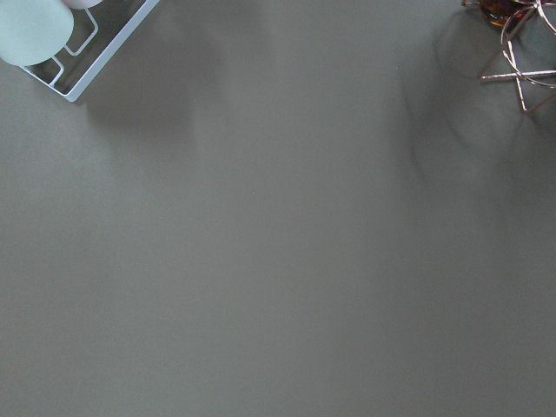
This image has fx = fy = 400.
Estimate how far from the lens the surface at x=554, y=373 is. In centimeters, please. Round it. 36
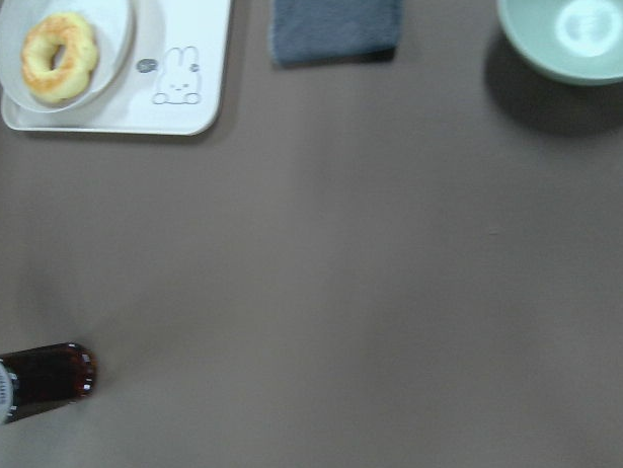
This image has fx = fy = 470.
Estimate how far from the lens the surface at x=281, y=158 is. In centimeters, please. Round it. 45
